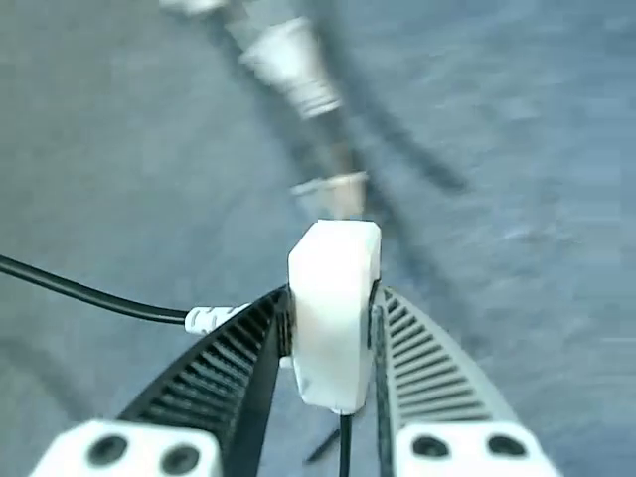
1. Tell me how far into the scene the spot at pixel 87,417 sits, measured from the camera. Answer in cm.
Roughly 32.1cm from the viewpoint.
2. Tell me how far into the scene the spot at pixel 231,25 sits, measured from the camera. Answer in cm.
Roughly 22.1cm from the viewpoint.
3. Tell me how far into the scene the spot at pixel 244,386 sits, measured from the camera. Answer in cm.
Roughly 9.5cm from the viewpoint.
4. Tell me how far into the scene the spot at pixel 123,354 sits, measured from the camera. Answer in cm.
Roughly 29.4cm from the viewpoint.
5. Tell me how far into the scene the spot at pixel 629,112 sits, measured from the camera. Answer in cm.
Roughly 16.2cm from the viewpoint.
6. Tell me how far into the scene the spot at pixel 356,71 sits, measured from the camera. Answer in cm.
Roughly 20.0cm from the viewpoint.
